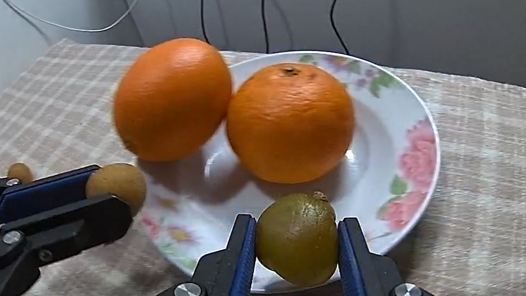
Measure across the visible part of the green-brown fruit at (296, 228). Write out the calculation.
Physical span ≈ 3.4 cm
Endpoints: (295, 193), (298, 288)
Span in the image = √((298 − 295)² + (288 − 193)²) = 95 px
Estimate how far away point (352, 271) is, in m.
0.09
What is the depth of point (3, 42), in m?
0.37
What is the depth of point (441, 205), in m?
0.19
